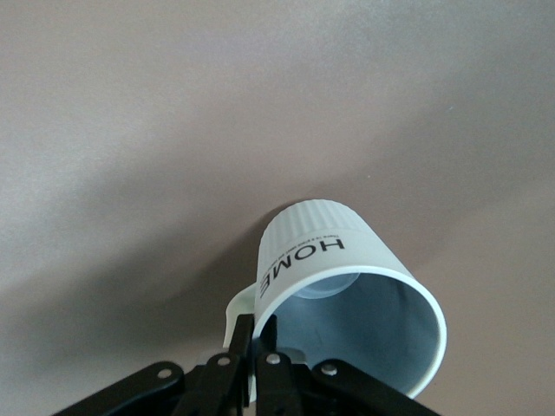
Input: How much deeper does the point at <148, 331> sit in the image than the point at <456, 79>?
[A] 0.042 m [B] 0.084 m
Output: A
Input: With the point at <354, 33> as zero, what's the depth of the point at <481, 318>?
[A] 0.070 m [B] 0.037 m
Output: A
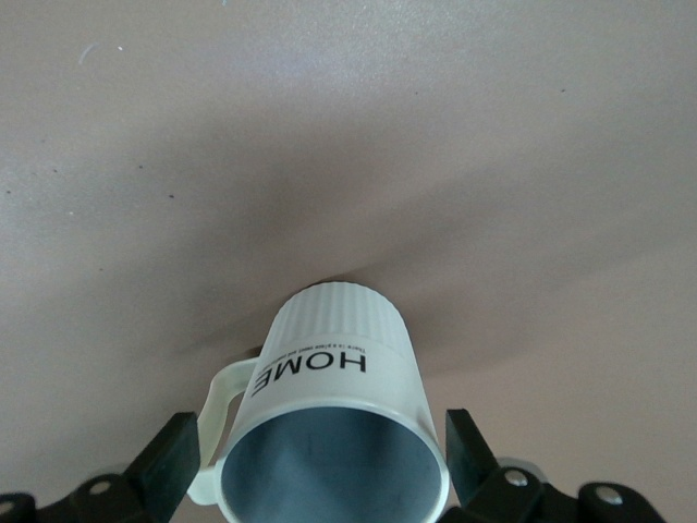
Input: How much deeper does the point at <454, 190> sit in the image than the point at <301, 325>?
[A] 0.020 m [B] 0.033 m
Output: B
